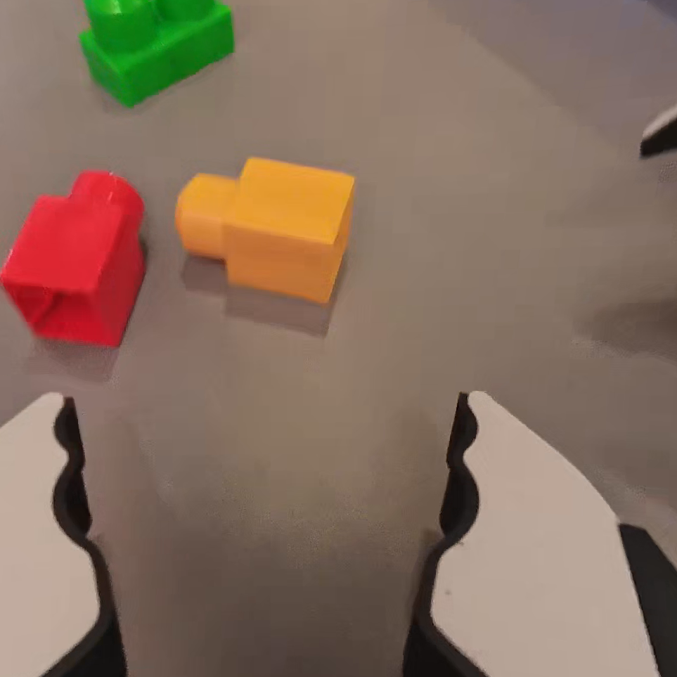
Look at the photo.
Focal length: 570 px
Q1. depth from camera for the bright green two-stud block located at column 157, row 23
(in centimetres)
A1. 26.9 cm

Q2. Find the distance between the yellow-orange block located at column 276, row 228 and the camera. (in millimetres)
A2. 189 mm

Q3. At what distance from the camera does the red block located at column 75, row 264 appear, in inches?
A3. 6.9 in

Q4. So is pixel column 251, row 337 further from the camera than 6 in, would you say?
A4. Yep

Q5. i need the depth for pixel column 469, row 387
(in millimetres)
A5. 197 mm

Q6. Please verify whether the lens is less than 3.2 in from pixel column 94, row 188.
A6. Nope

